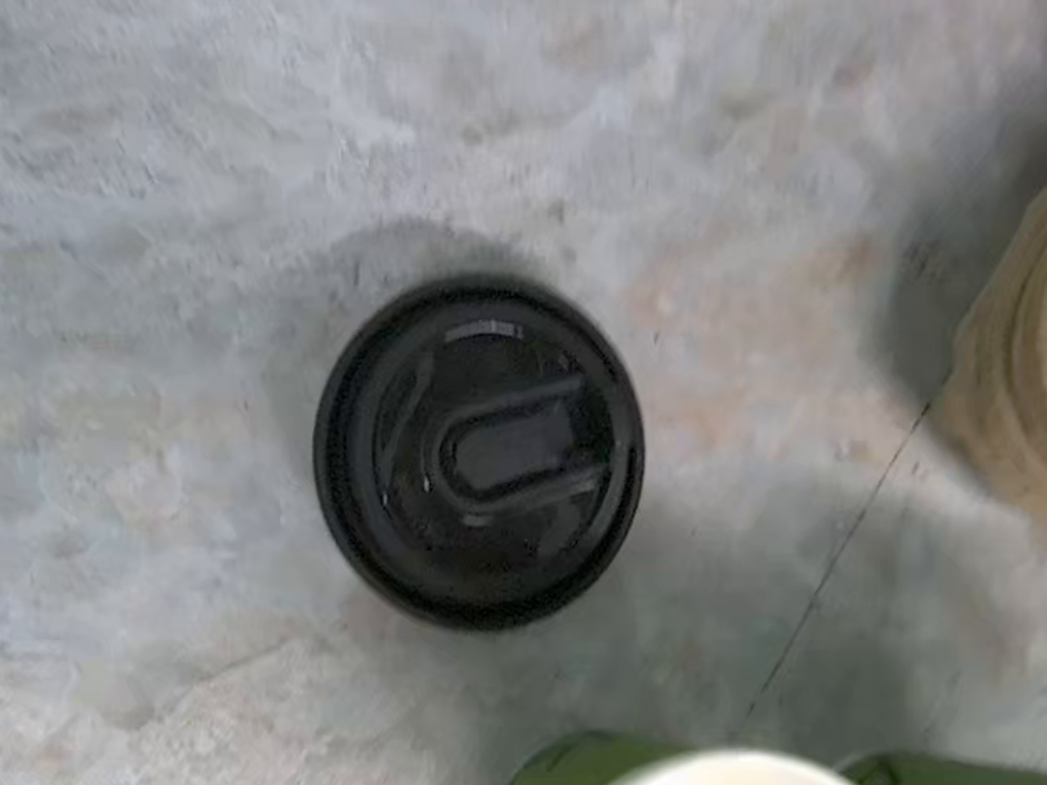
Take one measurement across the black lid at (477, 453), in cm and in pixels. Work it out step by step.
Physical size ≈ 8.5 cm
Endpoints: (315, 453), (641, 453)
Size in pixels = 641 - 315 = 326 px
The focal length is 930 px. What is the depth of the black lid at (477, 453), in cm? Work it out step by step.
Distance = focal length * physical size / size in pixels = 930 * 8.5 / 326 = 24.2 cm
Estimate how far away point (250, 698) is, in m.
0.259
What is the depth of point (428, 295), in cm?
25.3
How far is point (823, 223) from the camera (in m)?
0.309
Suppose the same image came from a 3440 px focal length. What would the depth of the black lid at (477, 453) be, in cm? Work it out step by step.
Distance = focal length * physical size / size in pixels = 3440 * 8.5 / 326 = 89.7 cm
